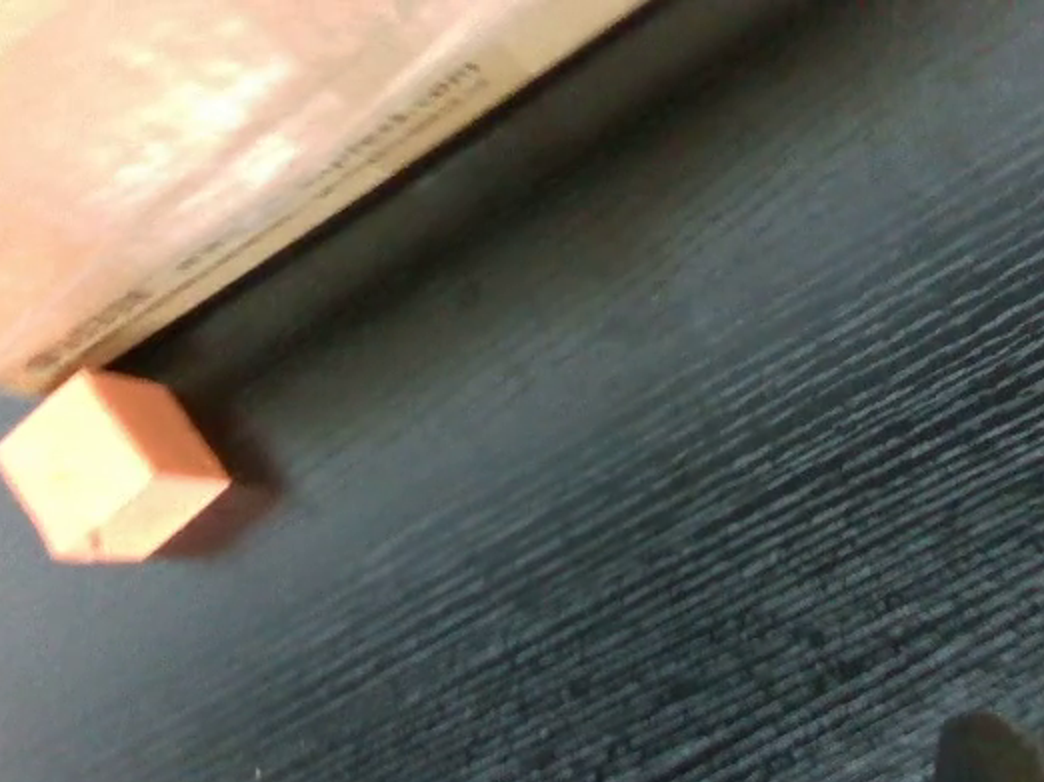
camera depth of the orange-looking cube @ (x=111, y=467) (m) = 0.307
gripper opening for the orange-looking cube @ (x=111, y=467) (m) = 0.050
